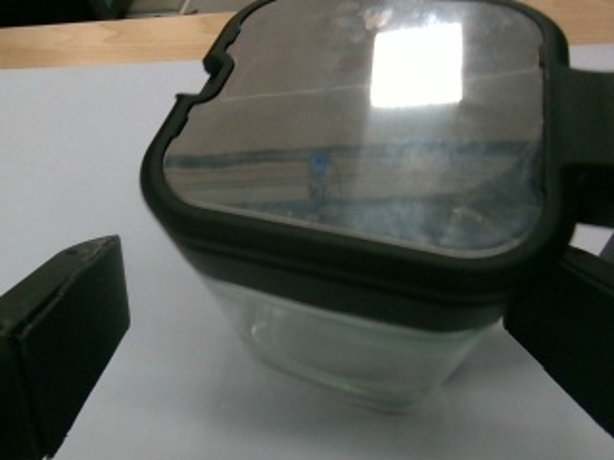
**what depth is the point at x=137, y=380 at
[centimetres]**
14 cm

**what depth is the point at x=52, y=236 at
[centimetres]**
18 cm

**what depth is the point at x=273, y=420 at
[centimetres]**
13 cm

